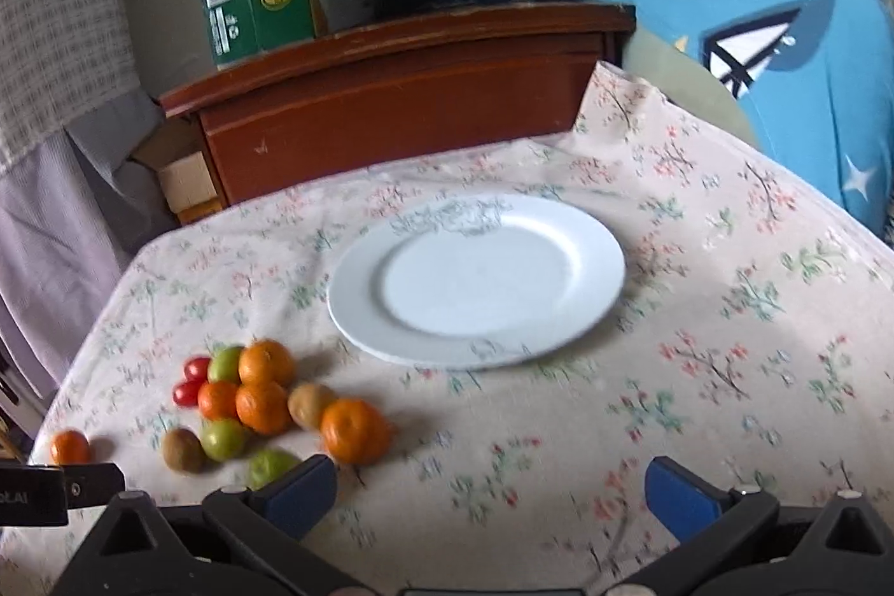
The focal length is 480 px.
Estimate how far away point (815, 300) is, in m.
0.24
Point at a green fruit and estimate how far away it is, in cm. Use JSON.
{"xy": [223, 439], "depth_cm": 22.5}
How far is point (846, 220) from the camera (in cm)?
20.9
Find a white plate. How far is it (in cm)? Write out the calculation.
Location: (470, 281)
Endpoints: (328, 294), (624, 270)
Apparent span = √((624 - 328)² + (294 - 270)²) = 297 px
Physical span ≈ 19.9 cm
Depth = focal length · physical span / apparent span = 480 · 19.9 / 297 = 32.2 cm
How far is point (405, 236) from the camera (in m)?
0.37
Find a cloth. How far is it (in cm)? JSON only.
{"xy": [767, 344], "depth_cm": 25.4}
